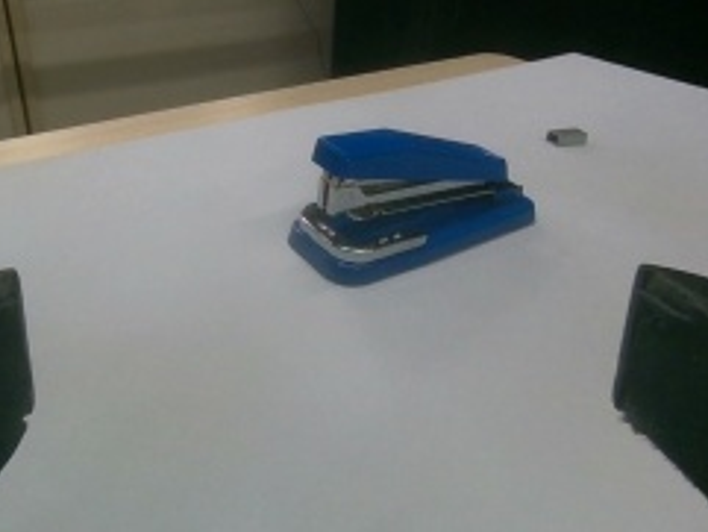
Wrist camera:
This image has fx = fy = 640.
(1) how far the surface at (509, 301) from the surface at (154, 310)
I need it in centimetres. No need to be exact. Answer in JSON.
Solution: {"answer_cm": 16}
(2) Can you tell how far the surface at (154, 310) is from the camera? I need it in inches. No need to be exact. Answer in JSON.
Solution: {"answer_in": 11}
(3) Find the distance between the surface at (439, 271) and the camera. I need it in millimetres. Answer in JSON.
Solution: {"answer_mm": 318}
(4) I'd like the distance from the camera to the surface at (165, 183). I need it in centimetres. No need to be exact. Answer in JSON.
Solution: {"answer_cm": 37}
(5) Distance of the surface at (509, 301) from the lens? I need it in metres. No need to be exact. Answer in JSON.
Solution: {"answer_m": 0.30}
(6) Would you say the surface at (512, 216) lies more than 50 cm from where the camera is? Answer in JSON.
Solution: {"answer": false}
